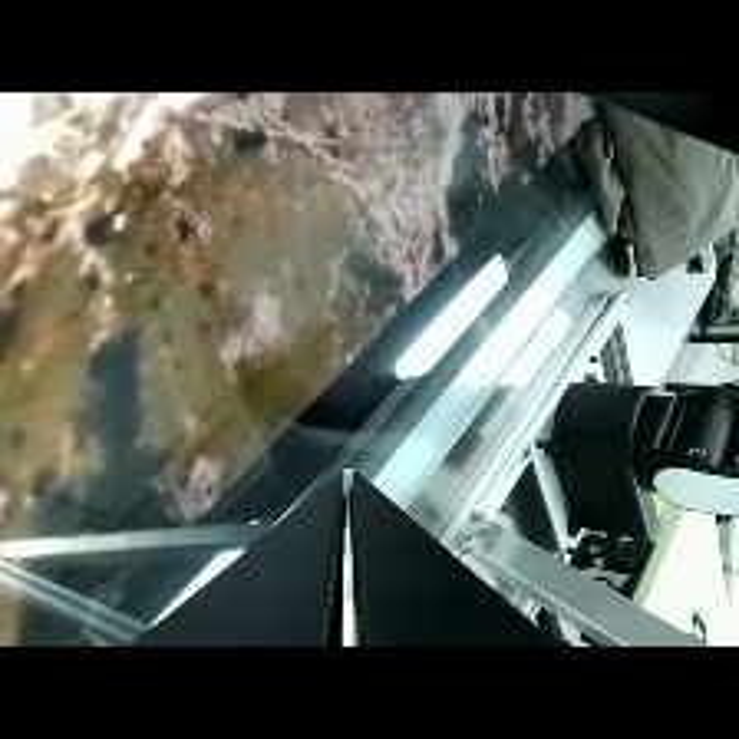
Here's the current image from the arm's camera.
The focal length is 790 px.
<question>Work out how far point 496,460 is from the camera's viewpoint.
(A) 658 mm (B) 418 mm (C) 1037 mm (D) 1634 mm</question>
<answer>A</answer>
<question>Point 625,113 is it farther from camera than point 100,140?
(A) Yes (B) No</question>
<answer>A</answer>
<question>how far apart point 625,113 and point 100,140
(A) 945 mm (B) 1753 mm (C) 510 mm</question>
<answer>C</answer>
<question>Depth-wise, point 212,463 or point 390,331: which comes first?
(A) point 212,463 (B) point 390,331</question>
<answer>A</answer>
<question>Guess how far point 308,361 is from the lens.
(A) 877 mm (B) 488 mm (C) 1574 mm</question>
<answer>B</answer>
